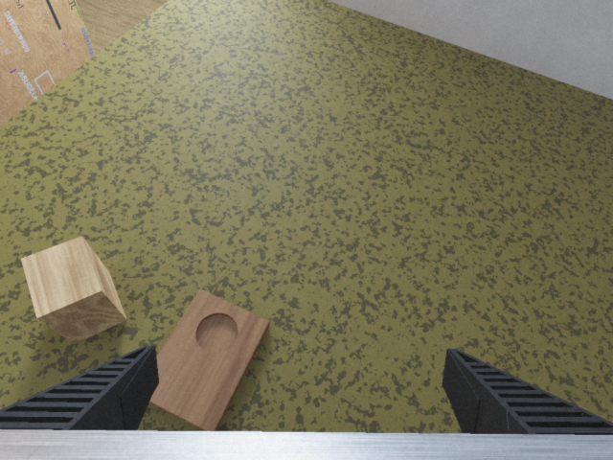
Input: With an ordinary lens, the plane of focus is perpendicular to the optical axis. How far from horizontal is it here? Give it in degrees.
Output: 32°.
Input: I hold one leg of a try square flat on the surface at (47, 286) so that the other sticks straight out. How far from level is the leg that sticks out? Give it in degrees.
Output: 90°.
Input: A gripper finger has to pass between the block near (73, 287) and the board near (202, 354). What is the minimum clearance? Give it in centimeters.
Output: 3.0 cm.
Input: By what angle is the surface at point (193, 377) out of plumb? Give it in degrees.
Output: 90°.
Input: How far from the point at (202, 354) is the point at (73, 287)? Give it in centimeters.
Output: 7.4 cm.
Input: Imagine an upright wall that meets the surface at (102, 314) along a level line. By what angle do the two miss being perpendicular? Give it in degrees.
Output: 90°.
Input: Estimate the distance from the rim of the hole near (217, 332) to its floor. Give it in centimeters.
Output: 0.4 cm.
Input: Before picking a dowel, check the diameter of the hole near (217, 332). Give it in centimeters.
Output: 2.4 cm.
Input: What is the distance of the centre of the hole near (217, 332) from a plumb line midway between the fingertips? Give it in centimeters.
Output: 5.3 cm.
